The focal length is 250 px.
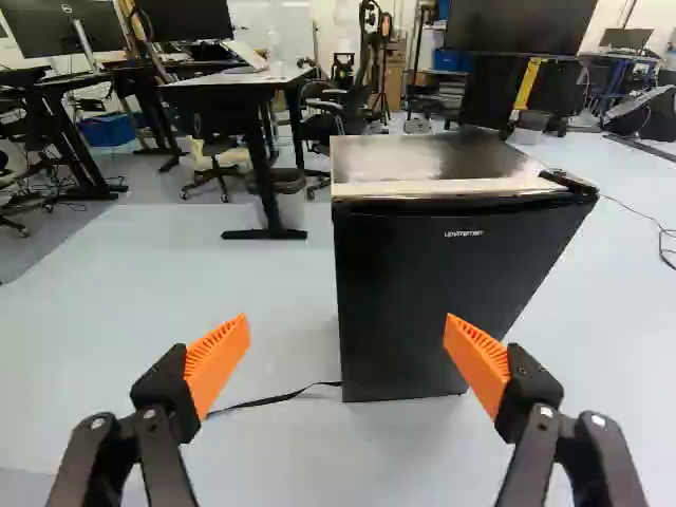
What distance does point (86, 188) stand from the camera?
7.192ft

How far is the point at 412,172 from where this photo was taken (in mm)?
510

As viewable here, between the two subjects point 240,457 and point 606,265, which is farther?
point 606,265

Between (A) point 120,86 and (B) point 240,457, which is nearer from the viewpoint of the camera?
(B) point 240,457

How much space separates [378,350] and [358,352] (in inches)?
2.19

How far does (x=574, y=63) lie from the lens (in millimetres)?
3090

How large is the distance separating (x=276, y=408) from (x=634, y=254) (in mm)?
2269

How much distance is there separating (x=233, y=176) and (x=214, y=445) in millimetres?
2266

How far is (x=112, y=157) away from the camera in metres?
3.094

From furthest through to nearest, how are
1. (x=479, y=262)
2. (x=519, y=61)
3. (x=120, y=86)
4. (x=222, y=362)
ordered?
(x=519, y=61) > (x=120, y=86) > (x=479, y=262) > (x=222, y=362)

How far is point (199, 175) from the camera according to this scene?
236.7cm

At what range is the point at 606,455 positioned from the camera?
0.277 feet

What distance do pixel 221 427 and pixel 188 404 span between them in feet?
3.165

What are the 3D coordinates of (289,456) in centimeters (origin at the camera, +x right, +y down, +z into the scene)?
(-18.7, 61.1, 79.2)

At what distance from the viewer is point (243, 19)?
3498 millimetres

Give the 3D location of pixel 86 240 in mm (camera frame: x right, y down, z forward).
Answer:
(-1844, -170, 1721)

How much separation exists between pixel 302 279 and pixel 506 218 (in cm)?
110.5

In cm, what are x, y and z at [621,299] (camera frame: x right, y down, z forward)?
(139.1, 17.8, 124.5)

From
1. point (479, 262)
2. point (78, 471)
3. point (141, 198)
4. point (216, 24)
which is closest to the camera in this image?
point (78, 471)

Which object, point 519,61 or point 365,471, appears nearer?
point 365,471

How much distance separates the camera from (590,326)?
3.653 feet

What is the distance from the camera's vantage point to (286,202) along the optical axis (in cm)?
155.5

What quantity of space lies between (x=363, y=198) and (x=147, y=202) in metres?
2.472
